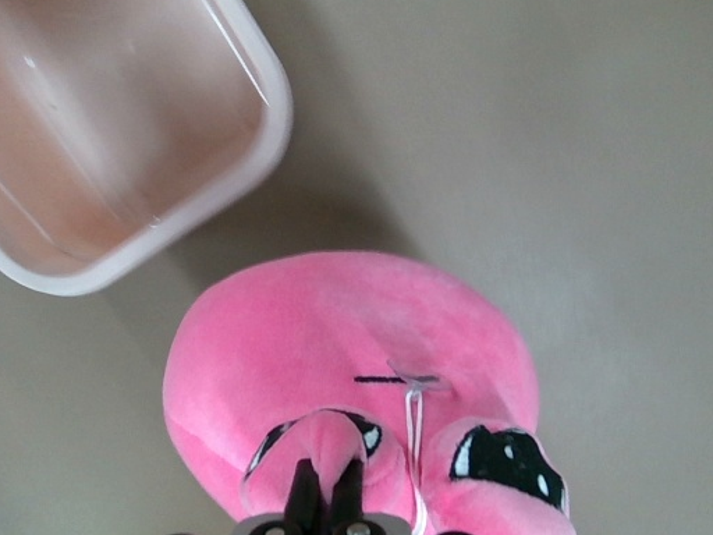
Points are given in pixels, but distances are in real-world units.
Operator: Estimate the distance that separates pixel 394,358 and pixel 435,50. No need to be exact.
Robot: 0.35 m
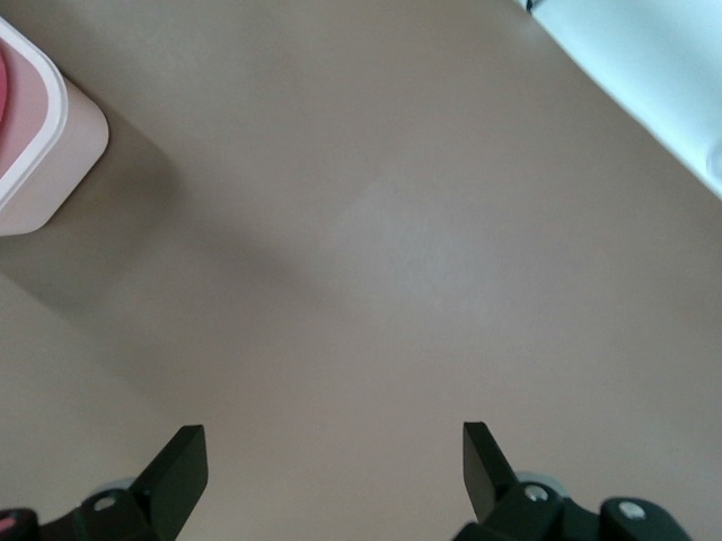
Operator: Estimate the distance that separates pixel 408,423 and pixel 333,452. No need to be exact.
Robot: 0.11 m
